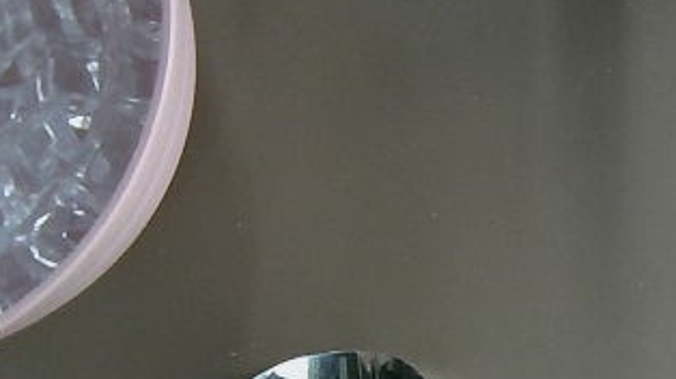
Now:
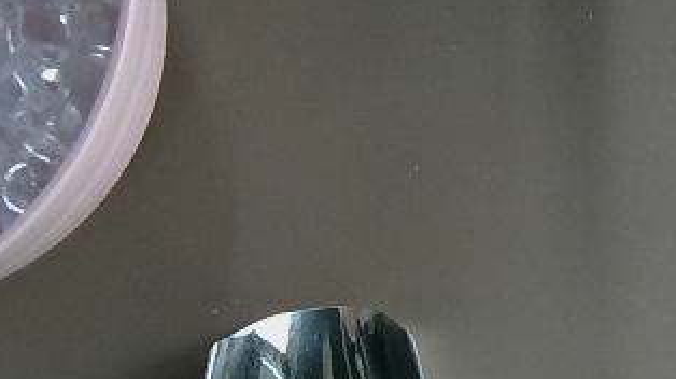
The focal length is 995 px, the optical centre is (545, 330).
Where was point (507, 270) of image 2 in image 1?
[523, 317]
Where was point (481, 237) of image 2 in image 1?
[498, 285]
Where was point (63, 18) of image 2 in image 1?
[90, 66]
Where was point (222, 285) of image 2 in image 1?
[241, 328]
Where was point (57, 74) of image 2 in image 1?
[83, 122]
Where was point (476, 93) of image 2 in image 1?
[495, 143]
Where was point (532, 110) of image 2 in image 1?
[550, 161]
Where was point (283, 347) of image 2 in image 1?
out of view
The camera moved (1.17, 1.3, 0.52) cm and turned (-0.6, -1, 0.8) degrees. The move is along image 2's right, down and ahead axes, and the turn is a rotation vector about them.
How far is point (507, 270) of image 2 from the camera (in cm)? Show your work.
In image 1: (523, 317)
Lens distortion: small
With the camera's turn undone = (523, 317) rotated by (0.6, 1, -0.8) degrees = (540, 307)
Shift in y = 307 - 270 = 37 px
Pixels from centre = 307 - 330 = -23 px
Depth = (focal length * move down - pixels from centre * move ahead) / shift = (995 * 1.3 - (-23) * 0.52) / 37 = (1293.5 - (-11.96)) / 37 = 1305.46 / 37 = 35.3 cm
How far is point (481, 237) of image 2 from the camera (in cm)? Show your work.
In image 1: (498, 285)
Lens distortion: small
With the camera's turn undone = (498, 285) rotated by (0.6, 1, -0.8) degrees = (515, 275)
Shift in y = 275 - 237 = 38 px
Pixels from centre = 275 - 330 = -55 px
Depth = (focal length * move down - pixels from centre * move ahead) / shift = (995 * 1.3 - (-55) * 0.52) / 38 = (1293.5 - (-28.6)) / 38 = 1322.1 / 38 = 34.8 cm
